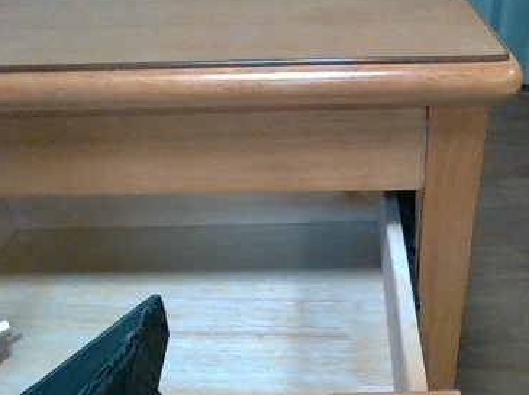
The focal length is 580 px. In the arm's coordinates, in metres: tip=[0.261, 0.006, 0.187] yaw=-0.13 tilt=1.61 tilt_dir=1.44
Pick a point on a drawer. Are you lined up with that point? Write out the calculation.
Drawer: pixel (394, 292)
Spot straight below the gripper: below the picture
Gap right in the picture ≈ 0.017 m
Gap up in the picture ≈ 0.207 m
Picture right, in the arm's axes = (cos(yaw), sin(yaw)) = (cos(-0.13), sin(-0.13)) = (0.992, -0.130)
Picture up, in the arm's axes = (-sin(yaw), cos(yaw)) = (0.130, 0.992)
Move = gap right × picture right + gap up × picture up = 0.017 × (0.992, -0.130) + 0.207 × (0.130, 0.992) = (0.044, 0.203) m
Target = tip + move = (0.261, 0.006) + (0.044, 0.203) = (0.305, 0.209) m
Length of the move = √(0.044² + 0.203²) = 0.208 m
Lined up (within 0.02 m)? 0.208 ≥ 0.02, so no
